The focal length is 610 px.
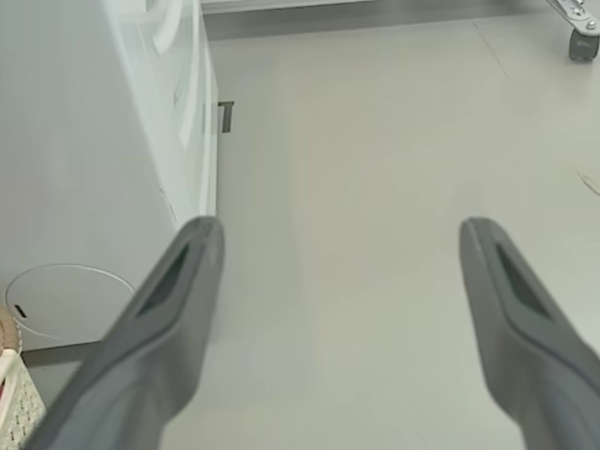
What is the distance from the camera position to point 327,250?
65.4cm

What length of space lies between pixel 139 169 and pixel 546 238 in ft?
1.444

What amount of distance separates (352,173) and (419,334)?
24.6 cm

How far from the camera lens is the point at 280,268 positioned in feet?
2.107

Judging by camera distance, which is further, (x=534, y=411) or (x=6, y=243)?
(x=6, y=243)

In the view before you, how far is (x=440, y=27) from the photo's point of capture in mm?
1000

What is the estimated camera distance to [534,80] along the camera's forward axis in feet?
2.852

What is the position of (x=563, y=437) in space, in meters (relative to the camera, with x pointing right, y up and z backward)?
(0.029, -0.024, -0.069)

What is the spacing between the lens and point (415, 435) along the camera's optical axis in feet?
1.632

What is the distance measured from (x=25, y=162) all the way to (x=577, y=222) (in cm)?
55.0

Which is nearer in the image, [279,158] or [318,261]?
[318,261]

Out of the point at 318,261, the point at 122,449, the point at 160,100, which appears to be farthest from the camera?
the point at 318,261

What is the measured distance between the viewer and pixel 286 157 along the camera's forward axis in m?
0.776

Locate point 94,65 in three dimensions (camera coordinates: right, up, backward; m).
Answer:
(-0.124, 0.096, -0.361)

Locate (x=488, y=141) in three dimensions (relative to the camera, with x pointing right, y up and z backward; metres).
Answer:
(0.243, 0.109, -0.777)

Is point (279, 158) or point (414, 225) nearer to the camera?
point (414, 225)

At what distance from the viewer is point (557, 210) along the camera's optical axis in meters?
0.676

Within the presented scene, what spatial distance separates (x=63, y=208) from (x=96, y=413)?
400 mm

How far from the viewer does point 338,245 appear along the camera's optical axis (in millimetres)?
658

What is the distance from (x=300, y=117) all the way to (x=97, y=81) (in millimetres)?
491

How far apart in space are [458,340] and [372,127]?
1.147 ft

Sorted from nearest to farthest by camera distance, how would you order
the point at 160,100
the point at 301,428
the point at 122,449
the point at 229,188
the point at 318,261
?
the point at 122,449
the point at 160,100
the point at 301,428
the point at 318,261
the point at 229,188

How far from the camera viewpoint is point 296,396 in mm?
533
